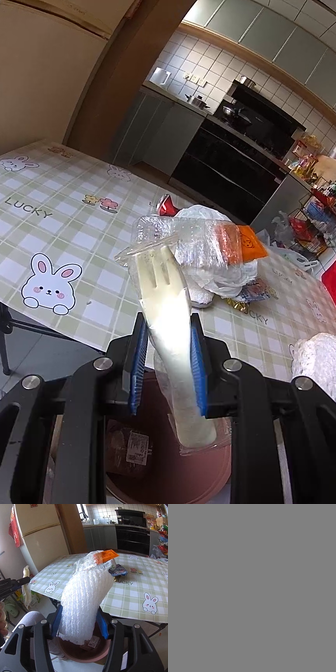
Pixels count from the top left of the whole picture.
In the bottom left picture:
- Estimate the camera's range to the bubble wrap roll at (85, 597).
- 10.5 centimetres
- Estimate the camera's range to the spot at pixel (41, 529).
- 54.5 centimetres
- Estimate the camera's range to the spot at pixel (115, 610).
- 24.6 centimetres
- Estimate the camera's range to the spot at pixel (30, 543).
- 53.8 centimetres
